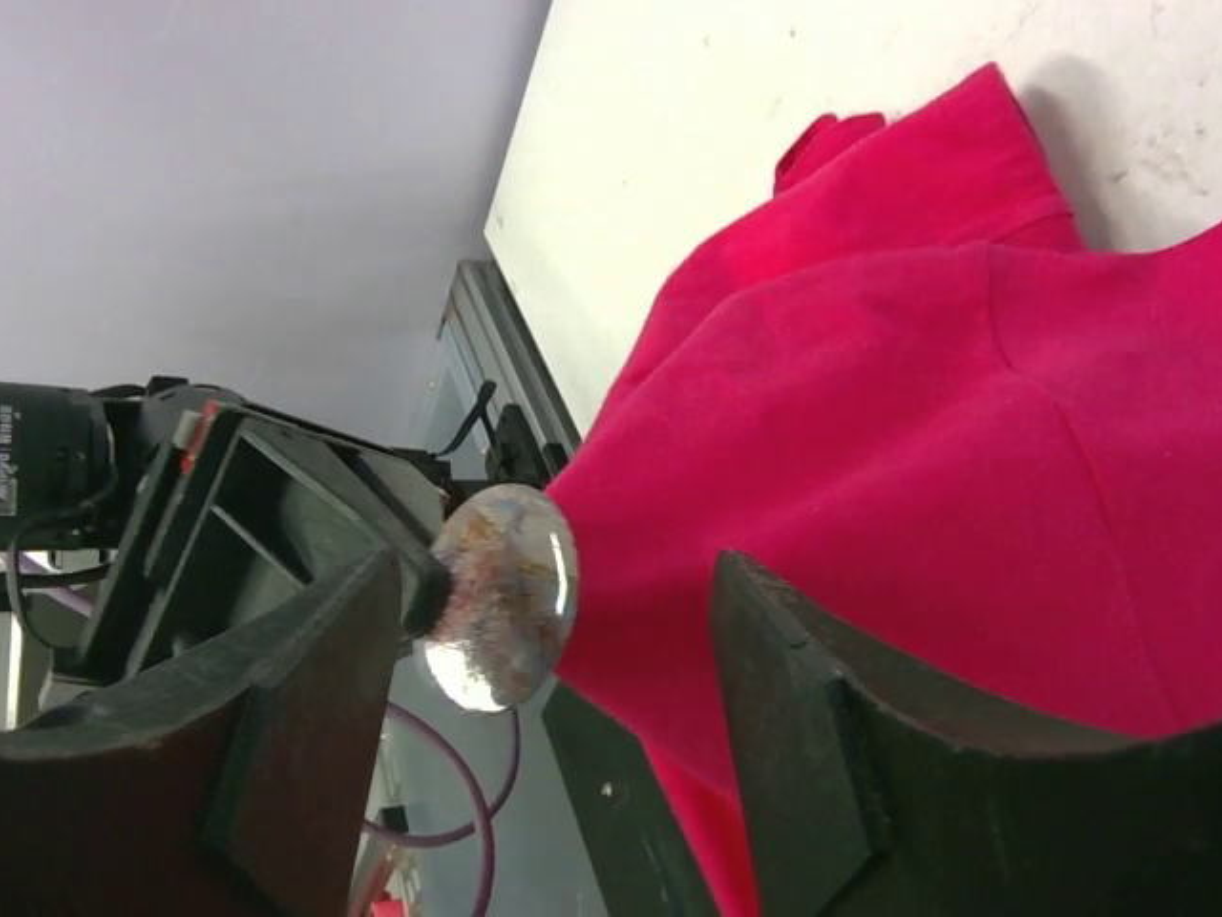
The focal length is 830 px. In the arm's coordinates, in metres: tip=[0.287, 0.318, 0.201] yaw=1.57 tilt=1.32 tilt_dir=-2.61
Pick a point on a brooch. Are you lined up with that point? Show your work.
Brooch: pixel (503, 598)
Where the gripper would land if it went straight down: (562, 558)
Error right in the picture ≈ -0.009 m
Error up in the picture ≈ -0.008 m
Picture right, in the arm's axes = (cos(yaw), sin(yaw)) = (cos(1.57), sin(1.57)) = (0.001, 1.000)
Picture up, in the arm's axes = (-sin(yaw), cos(yaw)) = (-1.000, 0.001)
Move = error right * picture right + error up * picture up = -0.009 * (0.001, 1.000) + (-0.008) * (-1.000, 0.001) = (0.008, -0.009) m
New position = tip + move = (0.287, 0.318) + (0.008, -0.009) = (0.295, 0.309) m
Distance to move = sqrt(0.008^2 + (-0.009)^2) = 0.012 m
Lined up (within 0.02 m)? 0.012 < 0.02, so yes
